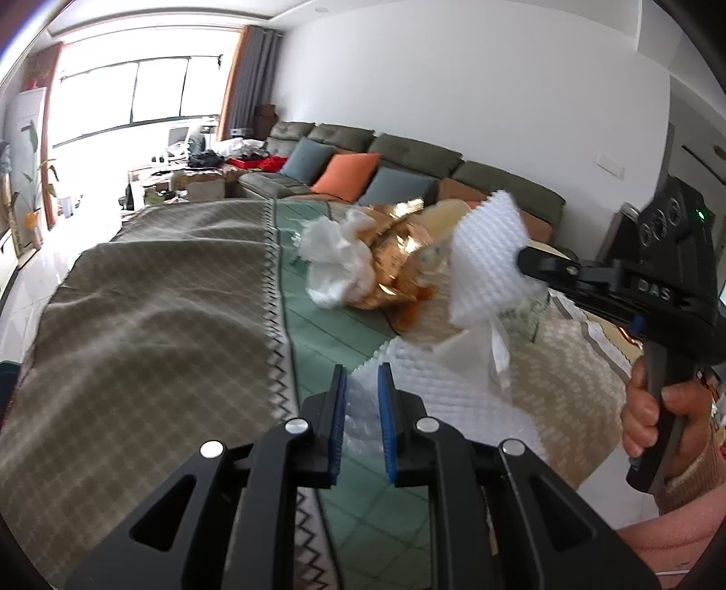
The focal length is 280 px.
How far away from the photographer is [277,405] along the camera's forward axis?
14.0 cm

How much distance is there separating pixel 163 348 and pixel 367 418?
12.9 centimetres

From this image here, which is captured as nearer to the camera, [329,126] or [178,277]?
[178,277]

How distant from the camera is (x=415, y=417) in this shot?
0.083 meters

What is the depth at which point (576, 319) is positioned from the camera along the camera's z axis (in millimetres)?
309

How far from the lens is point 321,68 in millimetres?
2191

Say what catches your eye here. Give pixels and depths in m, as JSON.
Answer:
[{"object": "tablecloth", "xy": [150, 344], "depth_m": 0.136}]

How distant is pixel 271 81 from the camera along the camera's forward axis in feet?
8.874

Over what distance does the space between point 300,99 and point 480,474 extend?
3475 mm

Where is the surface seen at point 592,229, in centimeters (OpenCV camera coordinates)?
(138.4, -43.7, 122.6)

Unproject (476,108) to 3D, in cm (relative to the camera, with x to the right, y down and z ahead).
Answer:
(75.7, -131.0, 144.2)

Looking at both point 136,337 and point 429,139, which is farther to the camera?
point 429,139

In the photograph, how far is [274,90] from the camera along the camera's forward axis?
275.2 centimetres

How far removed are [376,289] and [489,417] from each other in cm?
12.5

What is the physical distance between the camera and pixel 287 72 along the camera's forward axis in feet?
8.229

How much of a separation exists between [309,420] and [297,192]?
1.874 metres

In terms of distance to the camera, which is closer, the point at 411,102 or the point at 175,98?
the point at 411,102

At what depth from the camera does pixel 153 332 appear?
143mm
